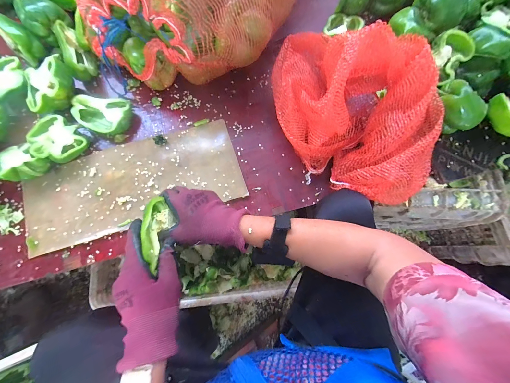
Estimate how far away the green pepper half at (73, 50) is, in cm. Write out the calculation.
Edges: (55, 21), (95, 77)
True size: about 15.3 cm
Apparent size = sqrt((95 - 55)^2 + (77 - 21)^2) = 69 px
Focal length: about 230 px
Distance = focal length * true size / apparent size = 230 * 15.3 / 69 = 51.0 cm
